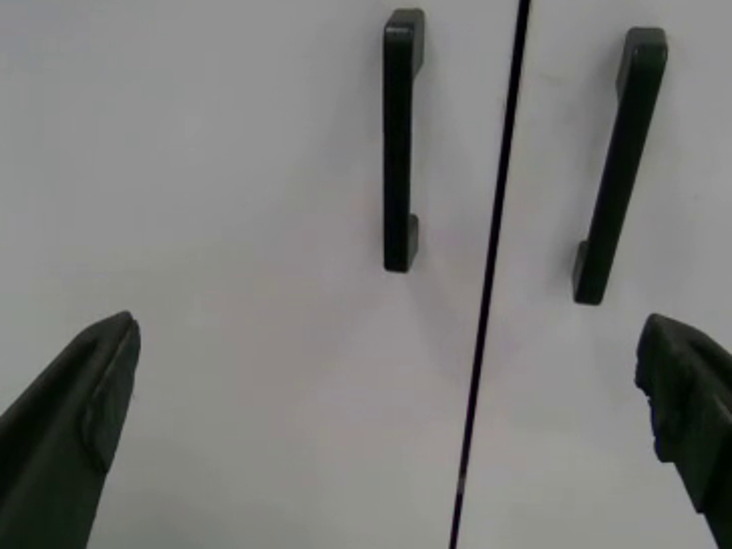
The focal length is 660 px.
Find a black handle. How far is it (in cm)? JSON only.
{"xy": [642, 65], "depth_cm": 20.6}
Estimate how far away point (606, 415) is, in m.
0.33
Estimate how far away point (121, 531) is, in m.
0.53
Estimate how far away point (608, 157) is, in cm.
23.1
